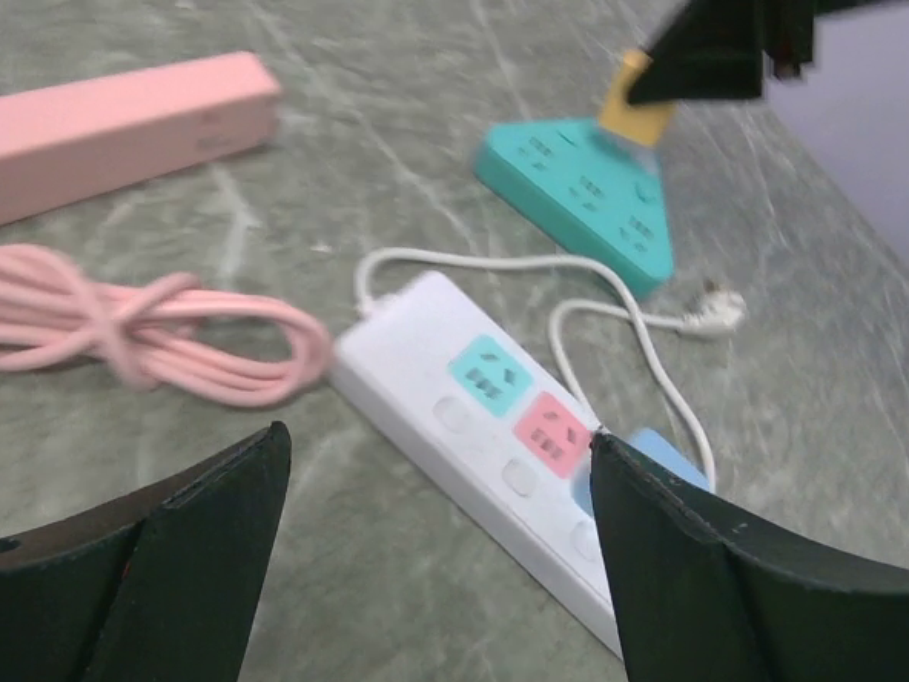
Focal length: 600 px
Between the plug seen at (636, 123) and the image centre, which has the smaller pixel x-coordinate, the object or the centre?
the centre
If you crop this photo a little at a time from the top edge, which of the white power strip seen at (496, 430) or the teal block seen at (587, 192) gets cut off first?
the teal block
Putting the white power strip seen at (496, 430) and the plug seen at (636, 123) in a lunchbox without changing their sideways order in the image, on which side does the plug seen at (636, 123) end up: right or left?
right
